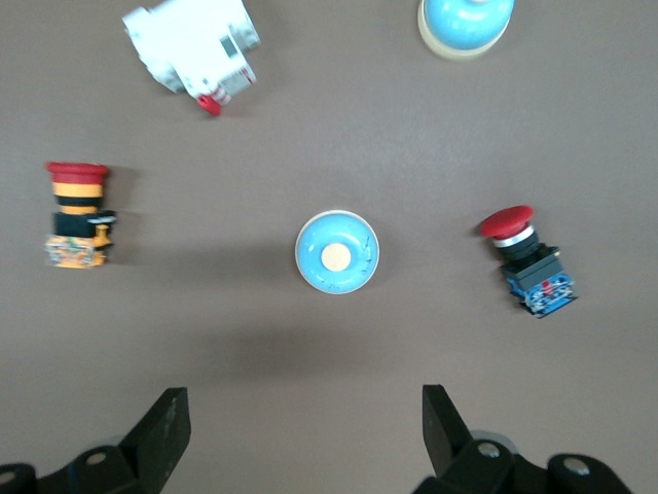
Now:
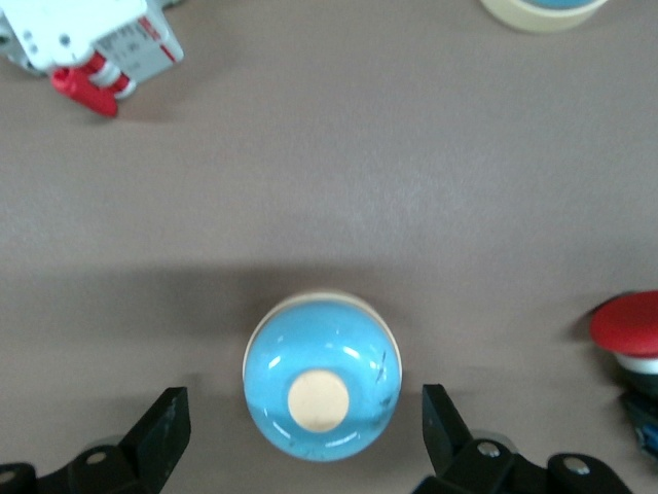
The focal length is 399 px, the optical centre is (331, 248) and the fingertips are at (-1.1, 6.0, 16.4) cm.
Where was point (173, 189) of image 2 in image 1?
[253, 155]
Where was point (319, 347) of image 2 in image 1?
[335, 234]
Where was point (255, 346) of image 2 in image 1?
[302, 238]
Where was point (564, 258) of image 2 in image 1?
[471, 191]
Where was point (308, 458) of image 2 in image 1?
[331, 288]
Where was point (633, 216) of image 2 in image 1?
[511, 166]
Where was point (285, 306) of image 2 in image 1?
[317, 218]
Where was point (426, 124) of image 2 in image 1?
[393, 115]
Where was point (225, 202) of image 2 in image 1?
[282, 162]
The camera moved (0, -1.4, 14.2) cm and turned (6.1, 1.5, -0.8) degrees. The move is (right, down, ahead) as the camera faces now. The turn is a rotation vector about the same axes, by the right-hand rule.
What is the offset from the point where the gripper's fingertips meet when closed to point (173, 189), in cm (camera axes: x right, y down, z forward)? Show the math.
Match in image 1: (253, 155)
Lens distortion: small
Corrected for the turn = (253, 155) rotated by (-6.1, -1.5, 0.8) degrees = (245, 197)
Parallax in x = 245 - 173 = 72 px
Pixels from centre = 245 - 331 = -86 px
Depth = (focal length * move right - pixels from centre * move ahead) / parallax = (399 * 0 - (-86) * 14.2) / 72 = (0 - (-1221.2)) / 72 = 1221.2 / 72 = 17.0 cm
Right of the camera = (x - centre x) * depth / focal length = (173 - 331) * 17.0 / 399 = -6.7 cm
Down from the camera = (y - centre y) * depth / focal length = (189 - 248) * 17.0 / 399 = -2.5 cm
Offset = (right, down, depth) - fingertips = (-6.7, -2.5, 17.0) - (-1.1, 6.0, 16.4) = (-5.6, -8.5, 0.6) cm
Between the fingers? no
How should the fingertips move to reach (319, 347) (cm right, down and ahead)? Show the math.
Match in image 1: (335, 234)
Lens distortion: small
Corrected for the turn = (335, 234) rotated by (-6.1, -1.5, 0.8) degrees = (324, 277)
Parallax in y = 277 - 347 = -70 px
Pixels from centre = 277 - 248 = 29 px
Depth = (focal length * move down - pixels from centre * move ahead) / parallax = (399 * (-1.4) - 29 * 14.2) / (-70) = (-558.6 - 411.8) / (-70) = -970.4 / (-70) = 13.9 cm
Right of the camera = (x - centre x) * depth / focal length = (319 - 331) * 13.9 / 399 = -0.4 cm
Down from the camera = (y - centre y) * depth / focal length = (347 - 248) * 13.9 / 399 = 3.4 cm
Offset = (right, down, depth) - fingertips = (-0.4, 3.4, 13.9) - (-1.1, 6.0, 16.4) = (0.7, -2.6, -2.5) cm
Between the fingers? no
